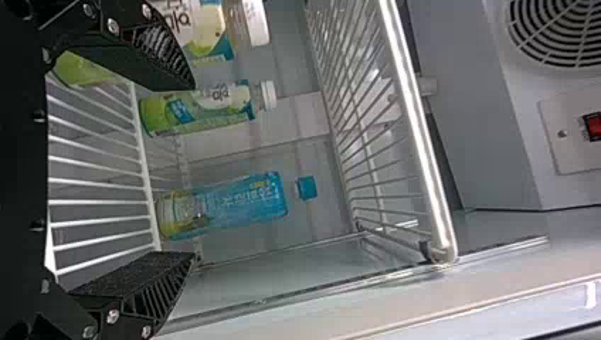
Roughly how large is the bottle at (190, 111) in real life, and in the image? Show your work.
True size ≈ 17.7 cm
Endpoints: (140, 120), (276, 96)
Size in pixels = √((276 − 140)² + (120 − 96)²) = 138 px
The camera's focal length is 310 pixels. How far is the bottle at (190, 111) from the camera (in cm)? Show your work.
Depth = focal length × true size / size in pixels = 310 × 17.7 / 138 = 39.8 cm
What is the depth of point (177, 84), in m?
0.172
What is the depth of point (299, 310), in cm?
23.1
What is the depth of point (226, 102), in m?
0.398
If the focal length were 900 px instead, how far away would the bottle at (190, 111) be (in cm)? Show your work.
Depth = focal length × true size / size in pixels = 900 × 17.7 / 138 = 115.4 cm
